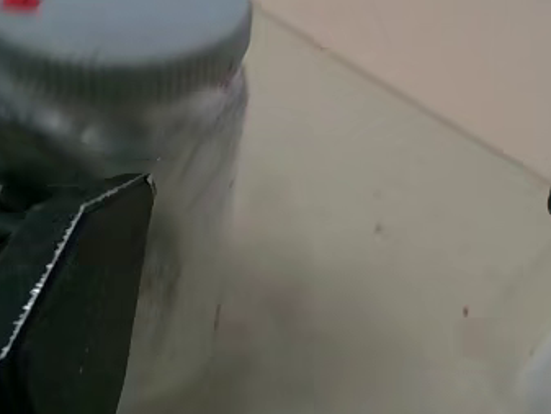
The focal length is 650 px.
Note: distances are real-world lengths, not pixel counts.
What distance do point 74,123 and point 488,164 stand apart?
258 mm

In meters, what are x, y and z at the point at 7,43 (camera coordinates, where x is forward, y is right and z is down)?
(0.116, -0.049, -0.030)

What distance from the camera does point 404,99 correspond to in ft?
1.207

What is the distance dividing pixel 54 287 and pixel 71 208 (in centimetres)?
1.4

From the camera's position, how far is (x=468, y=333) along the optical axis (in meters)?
0.252

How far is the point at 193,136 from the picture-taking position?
0.137m

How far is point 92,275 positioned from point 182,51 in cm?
5.8

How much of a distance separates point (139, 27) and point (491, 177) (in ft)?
0.805

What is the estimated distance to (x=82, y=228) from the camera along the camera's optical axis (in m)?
0.075

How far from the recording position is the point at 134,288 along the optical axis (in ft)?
0.317

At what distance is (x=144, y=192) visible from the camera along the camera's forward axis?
102 mm

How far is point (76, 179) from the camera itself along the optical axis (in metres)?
0.134

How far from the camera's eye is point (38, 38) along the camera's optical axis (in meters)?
0.116

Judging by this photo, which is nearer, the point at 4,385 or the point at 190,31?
the point at 4,385

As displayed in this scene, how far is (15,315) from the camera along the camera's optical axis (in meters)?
0.064

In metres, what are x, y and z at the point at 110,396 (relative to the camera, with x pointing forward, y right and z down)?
(0.084, -0.020, 0.023)

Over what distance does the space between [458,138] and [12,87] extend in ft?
0.891

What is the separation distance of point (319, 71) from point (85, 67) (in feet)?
0.902

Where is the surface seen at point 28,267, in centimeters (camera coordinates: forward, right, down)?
(6.9, -2.6, 0.6)
